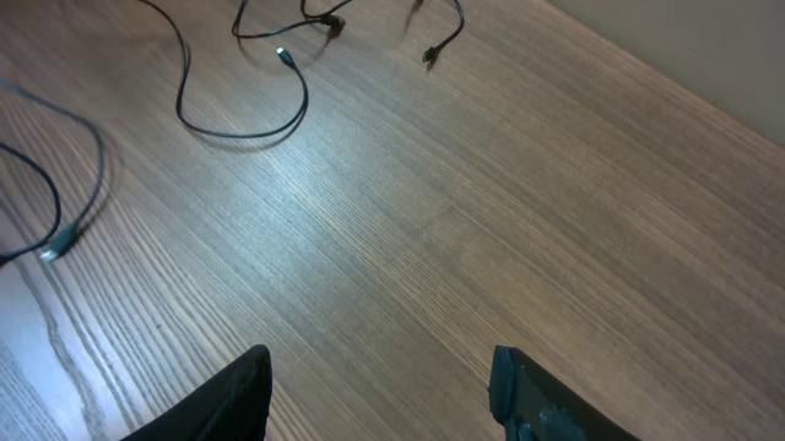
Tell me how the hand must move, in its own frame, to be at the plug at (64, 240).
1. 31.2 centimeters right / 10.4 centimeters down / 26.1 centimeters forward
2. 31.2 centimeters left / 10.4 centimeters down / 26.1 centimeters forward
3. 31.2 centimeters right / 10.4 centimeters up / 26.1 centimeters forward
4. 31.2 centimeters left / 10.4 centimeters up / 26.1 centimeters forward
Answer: 2. 31.2 centimeters left / 10.4 centimeters down / 26.1 centimeters forward
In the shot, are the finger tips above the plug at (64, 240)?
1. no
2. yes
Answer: 1. no
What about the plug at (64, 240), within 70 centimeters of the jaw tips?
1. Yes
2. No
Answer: 1. Yes
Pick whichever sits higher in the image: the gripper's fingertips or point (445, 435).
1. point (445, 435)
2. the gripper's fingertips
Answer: 2. the gripper's fingertips
